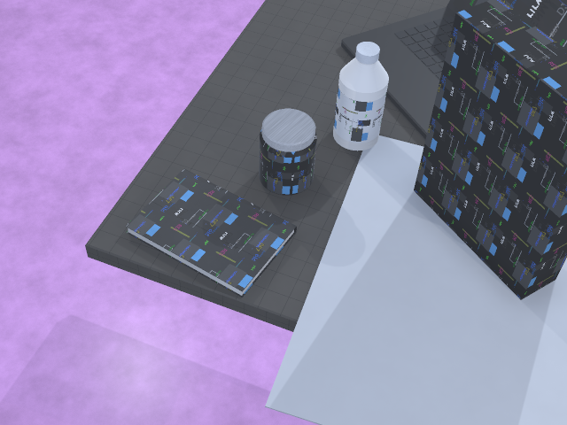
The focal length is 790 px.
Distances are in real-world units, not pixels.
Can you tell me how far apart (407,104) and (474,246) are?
26.7 centimetres

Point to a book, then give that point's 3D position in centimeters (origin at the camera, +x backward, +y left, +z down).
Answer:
(212, 231), at (-99.0, 8.9, 2.4)

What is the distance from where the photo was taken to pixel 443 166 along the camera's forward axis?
0.980m

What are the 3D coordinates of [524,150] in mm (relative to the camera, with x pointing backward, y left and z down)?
(-839, -256, -66)

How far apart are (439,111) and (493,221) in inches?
5.75

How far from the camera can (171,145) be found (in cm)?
110.5

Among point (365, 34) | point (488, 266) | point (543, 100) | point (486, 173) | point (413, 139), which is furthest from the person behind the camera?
point (365, 34)

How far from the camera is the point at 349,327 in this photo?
36.18 inches

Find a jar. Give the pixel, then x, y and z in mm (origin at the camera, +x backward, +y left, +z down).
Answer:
(287, 151), at (-987, -5, -76)

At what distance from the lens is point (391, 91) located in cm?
117.5

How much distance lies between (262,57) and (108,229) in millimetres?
403

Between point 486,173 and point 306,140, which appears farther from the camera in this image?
point 306,140

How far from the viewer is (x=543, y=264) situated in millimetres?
908

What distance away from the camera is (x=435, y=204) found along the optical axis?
1.029m

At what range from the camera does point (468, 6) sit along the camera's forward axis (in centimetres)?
128.7

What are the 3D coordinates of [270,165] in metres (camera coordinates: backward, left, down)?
(-1.011, 0.016, -0.061)

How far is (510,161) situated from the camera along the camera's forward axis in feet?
2.842

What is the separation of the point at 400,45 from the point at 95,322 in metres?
0.903

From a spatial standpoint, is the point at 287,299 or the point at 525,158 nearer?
the point at 525,158
